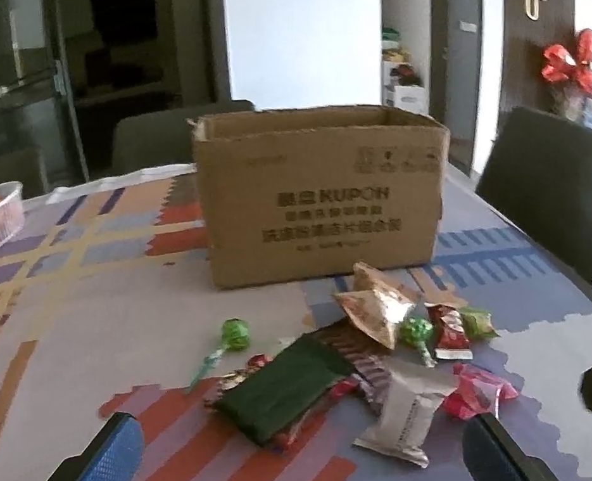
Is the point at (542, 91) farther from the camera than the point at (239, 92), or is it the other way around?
the point at (542, 91)
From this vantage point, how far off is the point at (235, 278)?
371 mm
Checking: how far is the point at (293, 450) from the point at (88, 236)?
463 mm
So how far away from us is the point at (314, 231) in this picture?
361 mm
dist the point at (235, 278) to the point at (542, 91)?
2826 mm
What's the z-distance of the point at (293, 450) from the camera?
220 mm
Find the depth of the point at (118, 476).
80 mm
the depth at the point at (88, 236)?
531 mm
